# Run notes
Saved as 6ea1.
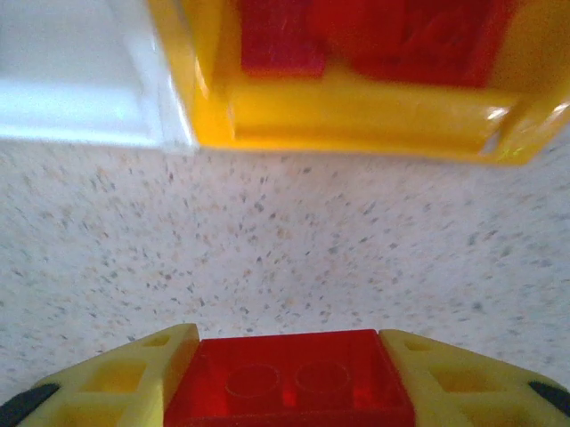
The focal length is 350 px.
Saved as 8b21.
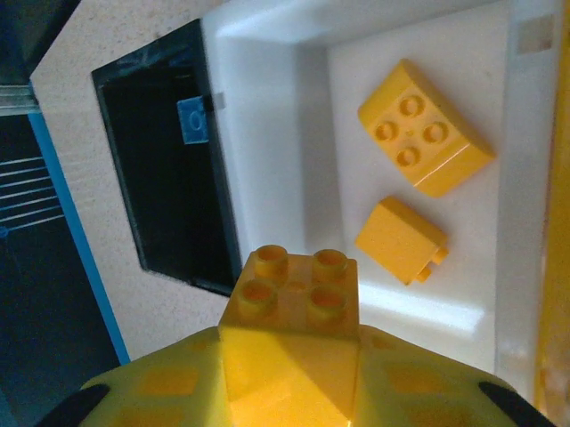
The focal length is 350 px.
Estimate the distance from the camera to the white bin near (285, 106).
175 mm
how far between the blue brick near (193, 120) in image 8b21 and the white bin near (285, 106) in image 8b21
101 mm
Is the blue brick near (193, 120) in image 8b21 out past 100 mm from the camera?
Yes
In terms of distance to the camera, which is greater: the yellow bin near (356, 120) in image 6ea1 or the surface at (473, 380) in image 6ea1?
The yellow bin near (356, 120) in image 6ea1
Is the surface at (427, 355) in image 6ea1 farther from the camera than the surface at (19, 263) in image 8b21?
No
